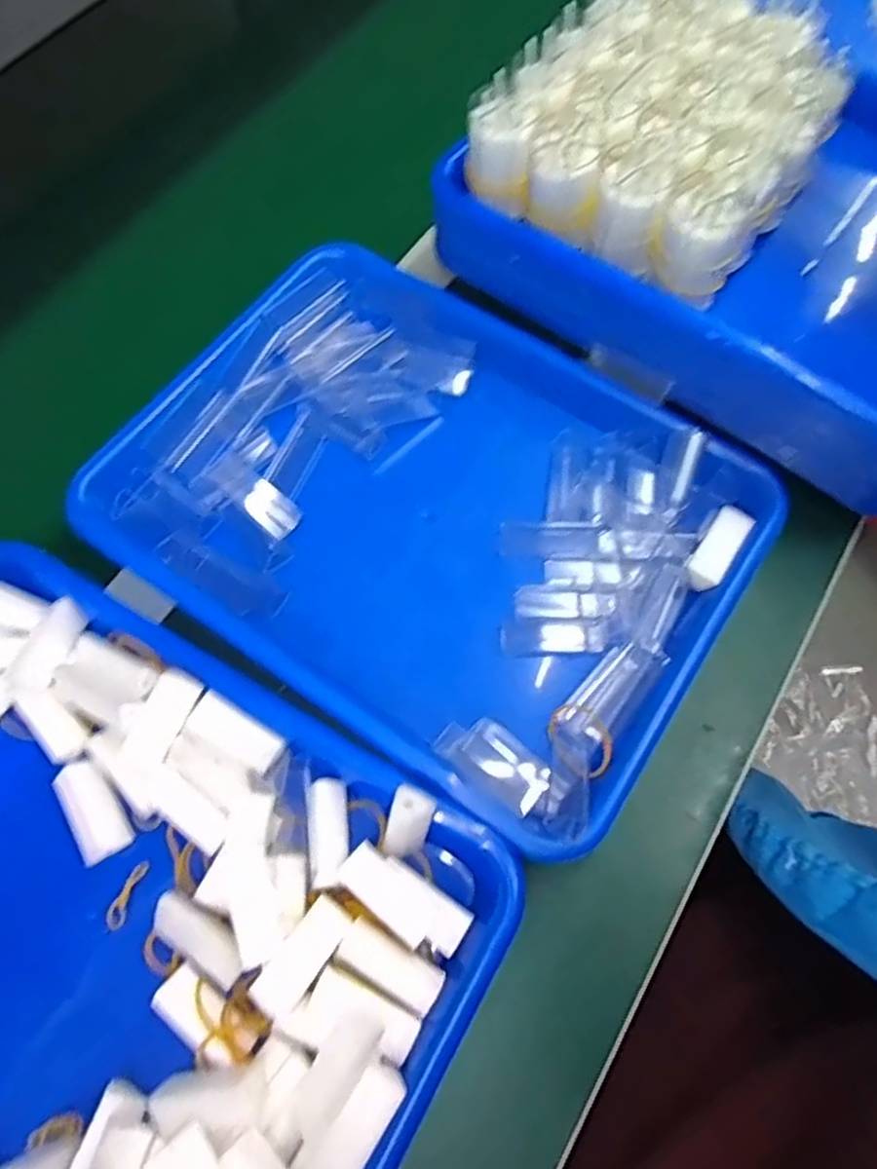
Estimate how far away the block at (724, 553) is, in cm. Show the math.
Endpoints: (741, 510), (694, 591)
Real size ≈ 5.1 cm
Apparent size = sqrt((741 - 694)^2 + (591 - 510)^2) = 94 px
Focal length ≈ 710 px
Depth = focal length * real size / apparent size = 710 * 5.1 / 94 = 38.5 cm
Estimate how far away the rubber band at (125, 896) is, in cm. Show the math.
Endpoints: (143, 862), (110, 931)
Real size ≈ 3.5 cm
Apparent size = sqrt((143 - 110)^2 + (931 - 862)^2) = 76 px
Depth = focal length * real size / apparent size = 710 * 3.5 / 76 = 32.7 cm
